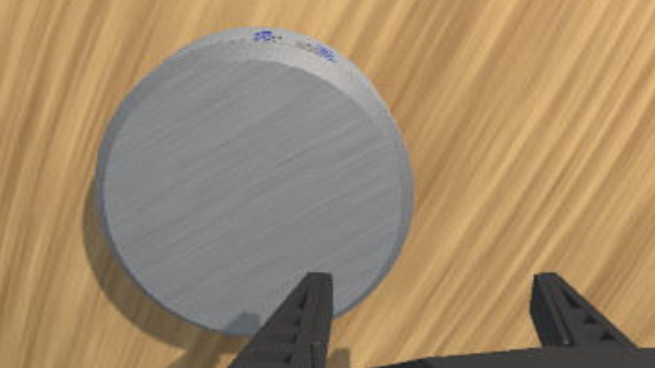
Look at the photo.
Q: What's the z-distance of the can near (252, 179) from the camera?
A: 0.146 metres.
Q: Tell me the distance from the viewpoint to the point at (102, 50).
A: 0.166 metres.
Q: Estimate how far from the lens the point at (166, 188) is.
A: 0.146 metres.
Q: For the point at (416, 208) and the point at (219, 96), which is farther from the camera?
A: The point at (416, 208).
Q: How far does the point at (164, 326) lie from the point of view of this shot?
A: 0.203 metres.
Q: Tell me how far into the scene the point at (168, 234) sits, measured from the camera.
A: 0.151 metres.
Q: How far does the camera sit from the point at (532, 159)?
A: 0.186 metres.
Q: distance the can near (252, 179) and the point at (219, 96)
A: 0.022 metres.
